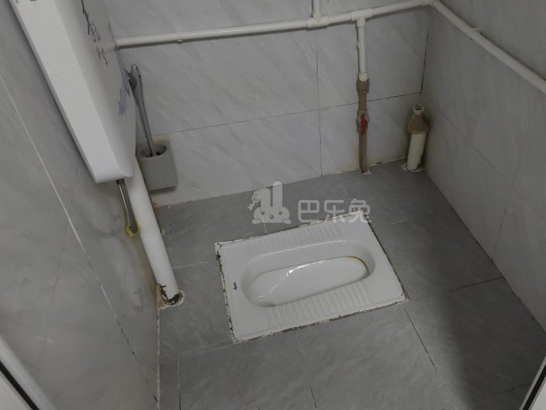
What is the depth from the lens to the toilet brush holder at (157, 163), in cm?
151.4
